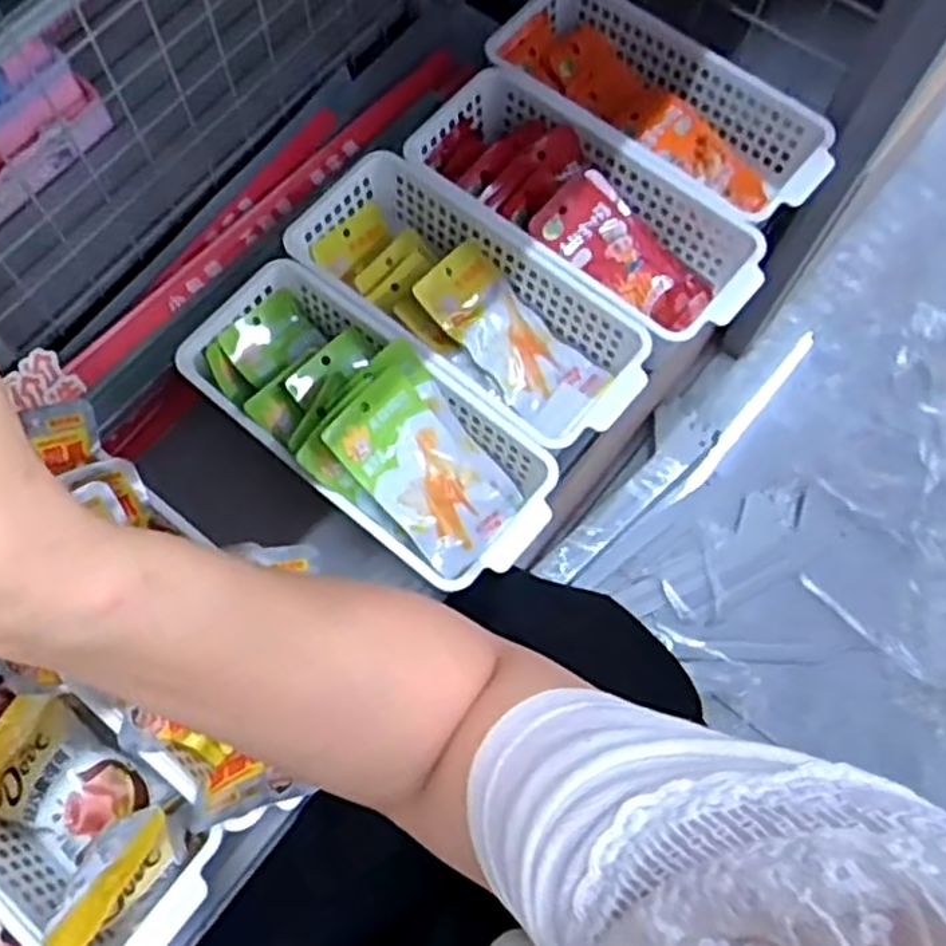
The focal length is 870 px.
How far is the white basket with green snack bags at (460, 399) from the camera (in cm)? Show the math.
Endpoints: (223, 302), (525, 551)
True span ≈ 30.1 cm
Span in pixels = √((525 − 223)² + (551 − 302)²) = 391 px
Distance = focal length × true span ÷ span in pixels = 870 × 30.1 ÷ 391 = 67.0 cm
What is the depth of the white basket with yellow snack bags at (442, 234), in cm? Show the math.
Endpoints: (330, 188), (625, 410)
True span ≈ 30.5 cm
Span in pixels = √((625 − 330)² + (410 − 188)²) = 369 px
Distance = focal length × true span ÷ span in pixels = 870 × 30.5 ÷ 369 = 71.9 cm
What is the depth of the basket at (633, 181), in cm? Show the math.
Endpoints: (447, 101), (741, 305)
True span ≈ 30.6 cm
Span in pixels = √((741 − 447)² + (305 − 101)²) = 358 px
Distance = focal length × true span ÷ span in pixels = 870 × 30.6 ÷ 358 = 74.4 cm
